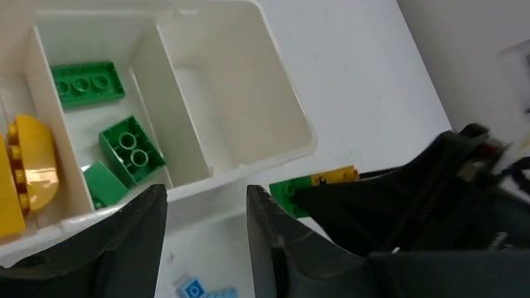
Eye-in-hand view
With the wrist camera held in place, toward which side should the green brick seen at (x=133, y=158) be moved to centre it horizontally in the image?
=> right
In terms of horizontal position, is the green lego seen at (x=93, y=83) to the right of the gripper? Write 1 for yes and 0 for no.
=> 0
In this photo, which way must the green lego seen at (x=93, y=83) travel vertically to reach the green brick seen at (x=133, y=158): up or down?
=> down
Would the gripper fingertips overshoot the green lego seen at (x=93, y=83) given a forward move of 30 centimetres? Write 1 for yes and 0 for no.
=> 1
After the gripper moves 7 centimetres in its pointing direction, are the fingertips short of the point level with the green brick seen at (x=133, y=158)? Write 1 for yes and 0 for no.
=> 1
